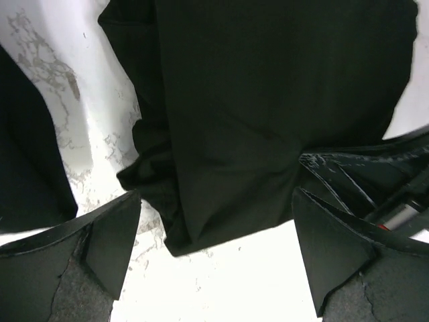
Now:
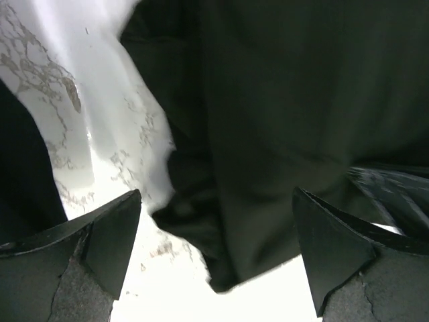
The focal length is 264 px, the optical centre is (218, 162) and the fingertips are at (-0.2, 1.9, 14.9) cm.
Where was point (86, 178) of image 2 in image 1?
[85, 157]
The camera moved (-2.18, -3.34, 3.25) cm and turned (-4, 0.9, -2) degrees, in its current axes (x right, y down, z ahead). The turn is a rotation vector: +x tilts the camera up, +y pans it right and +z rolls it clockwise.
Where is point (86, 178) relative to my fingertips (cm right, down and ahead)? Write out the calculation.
Same point in image 1: (85, 157)
Lens distortion: small
Corrected for the turn = (85, 157) rotated by (4, -0.9, 2) degrees = (80, 134)
Disparity in y = 134 - 178 = -44 px
Pixels from centre = 134 - 162 = -28 px
Depth = (focal length * move down - pixels from centre * move ahead) / disparity = (264 * (-3.34) - (-28) * 3.25) / (-44) = (-881.76 - (-91)) / (-44) = -790.76 / (-44) = 18.0 cm
Right of the camera = (x - centre x) * depth / focal length = (86 - 218) * 18.0 / 264 = -9.0 cm
Down from the camera = (y - centre y) * depth / focal length = (178 - 162) * 18.0 / 264 = 1.1 cm
From the fingertips = (right, down, depth) - fingertips = (-9.0, 1.1, 18.0) - (-0.2, 1.9, 14.9) = (-8.8, -0.8, 3.1) cm
Between the fingers? no
